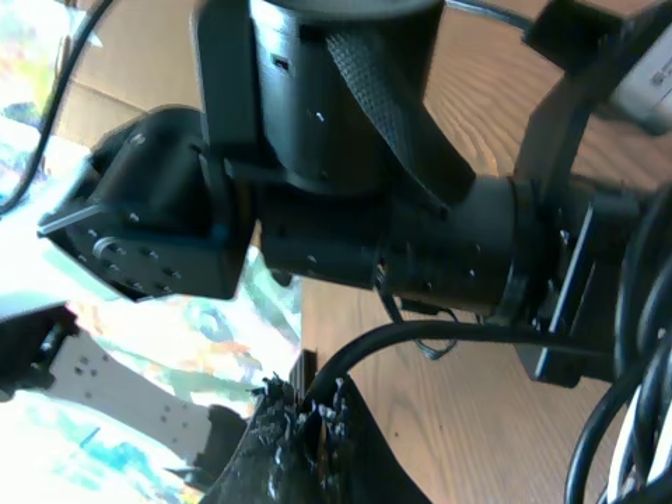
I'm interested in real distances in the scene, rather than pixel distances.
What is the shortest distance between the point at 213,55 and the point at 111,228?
0.265 feet

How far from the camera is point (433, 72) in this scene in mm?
691

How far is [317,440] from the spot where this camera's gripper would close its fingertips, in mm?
23

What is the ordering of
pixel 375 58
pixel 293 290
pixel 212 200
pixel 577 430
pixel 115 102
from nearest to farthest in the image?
1. pixel 375 58
2. pixel 212 200
3. pixel 577 430
4. pixel 115 102
5. pixel 293 290

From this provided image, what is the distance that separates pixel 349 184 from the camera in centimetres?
13.8

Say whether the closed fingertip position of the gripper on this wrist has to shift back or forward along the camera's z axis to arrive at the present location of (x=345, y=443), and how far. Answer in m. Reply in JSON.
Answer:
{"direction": "back", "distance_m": 0.024}

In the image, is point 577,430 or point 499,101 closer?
point 577,430

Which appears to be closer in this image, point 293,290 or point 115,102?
point 115,102

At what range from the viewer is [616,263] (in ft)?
0.445

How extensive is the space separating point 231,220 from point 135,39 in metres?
0.839

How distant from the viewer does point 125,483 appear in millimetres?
1382

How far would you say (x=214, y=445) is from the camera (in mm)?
484

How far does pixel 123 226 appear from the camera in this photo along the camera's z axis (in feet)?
0.525

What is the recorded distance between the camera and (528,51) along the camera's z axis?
1.471 feet

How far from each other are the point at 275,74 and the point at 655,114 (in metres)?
0.118

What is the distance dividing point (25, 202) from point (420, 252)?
179mm

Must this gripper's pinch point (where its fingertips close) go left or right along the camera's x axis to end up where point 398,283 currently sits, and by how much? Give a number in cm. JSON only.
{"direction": "right", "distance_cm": 3.0}

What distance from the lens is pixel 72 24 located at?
809mm

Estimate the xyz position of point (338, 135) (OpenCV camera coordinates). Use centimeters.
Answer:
(0.0, -3.1, 12.2)

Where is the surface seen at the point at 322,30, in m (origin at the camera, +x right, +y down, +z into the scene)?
(-0.003, -0.050, 0.101)

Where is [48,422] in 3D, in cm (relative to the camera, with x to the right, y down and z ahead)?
(-83.8, 49.6, 125.4)

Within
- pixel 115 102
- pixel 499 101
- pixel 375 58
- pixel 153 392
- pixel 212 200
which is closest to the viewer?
pixel 375 58

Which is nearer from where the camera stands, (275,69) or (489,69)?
(275,69)

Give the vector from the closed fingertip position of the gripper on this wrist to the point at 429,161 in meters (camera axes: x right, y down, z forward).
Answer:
(0.032, -0.058, 0.026)

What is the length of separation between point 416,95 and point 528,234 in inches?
2.71

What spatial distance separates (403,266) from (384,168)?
0.038m

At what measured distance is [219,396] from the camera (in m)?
1.280
